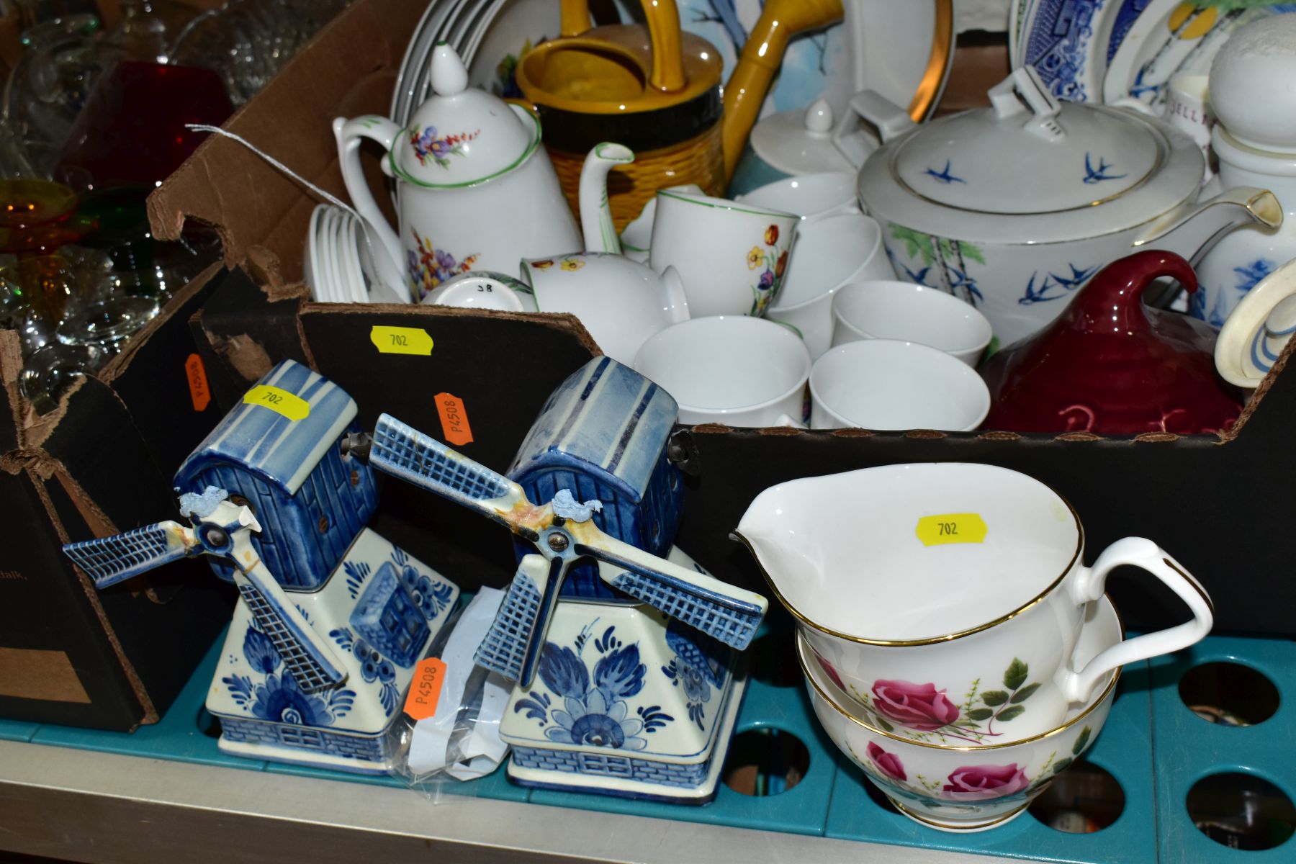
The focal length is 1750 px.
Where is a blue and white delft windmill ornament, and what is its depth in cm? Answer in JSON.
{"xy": [605, 638], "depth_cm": 56.2}
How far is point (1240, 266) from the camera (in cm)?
62.2
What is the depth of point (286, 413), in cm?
57.2
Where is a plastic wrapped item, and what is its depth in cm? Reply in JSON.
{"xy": [455, 710], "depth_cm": 60.6}
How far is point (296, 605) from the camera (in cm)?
58.4
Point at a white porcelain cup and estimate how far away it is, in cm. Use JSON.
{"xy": [952, 596], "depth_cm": 58.3}
